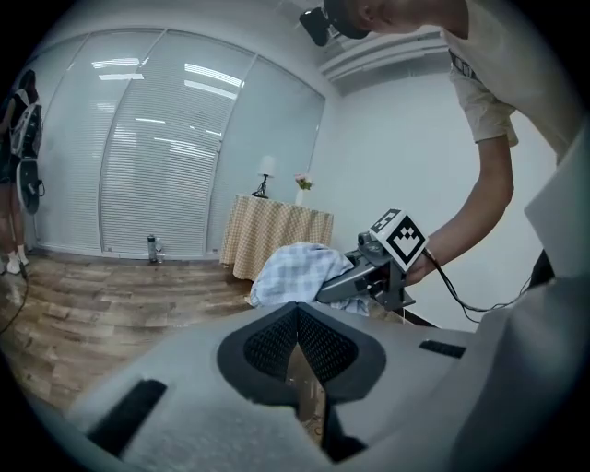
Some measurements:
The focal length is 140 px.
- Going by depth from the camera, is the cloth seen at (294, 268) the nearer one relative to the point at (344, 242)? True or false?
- True.
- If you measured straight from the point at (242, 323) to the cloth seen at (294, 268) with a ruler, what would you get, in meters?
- 0.116 meters.
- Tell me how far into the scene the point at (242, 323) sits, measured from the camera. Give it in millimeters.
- 73 millimeters.
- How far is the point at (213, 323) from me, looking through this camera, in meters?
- 0.070 meters.
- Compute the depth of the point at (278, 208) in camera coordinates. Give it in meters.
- 0.758 meters.
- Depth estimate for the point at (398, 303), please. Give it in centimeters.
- 19.5 centimeters.
